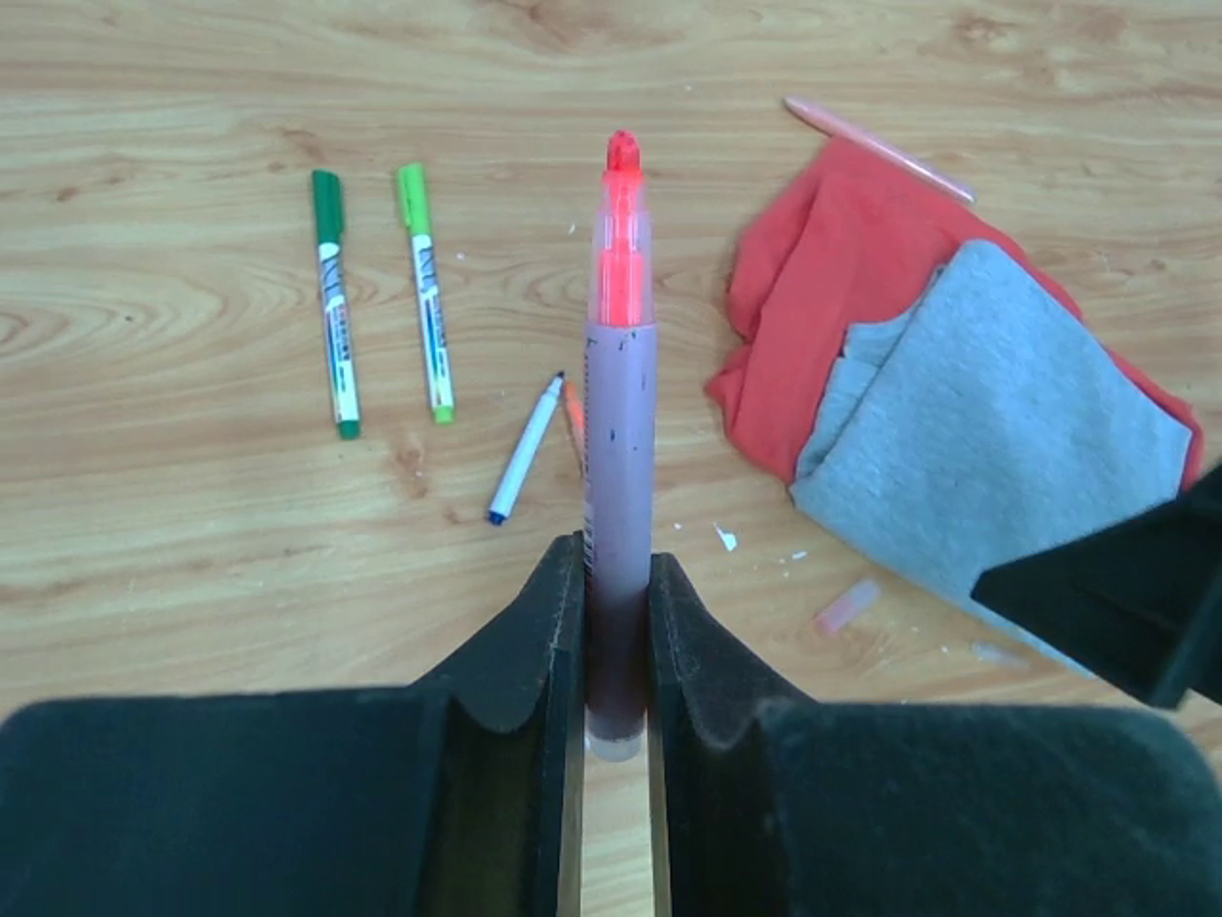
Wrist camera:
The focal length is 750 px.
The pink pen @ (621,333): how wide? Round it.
1 cm
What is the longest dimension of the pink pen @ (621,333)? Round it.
10 cm
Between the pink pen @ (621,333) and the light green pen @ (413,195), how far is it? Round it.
32 cm
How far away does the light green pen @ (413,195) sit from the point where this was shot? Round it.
39 cm
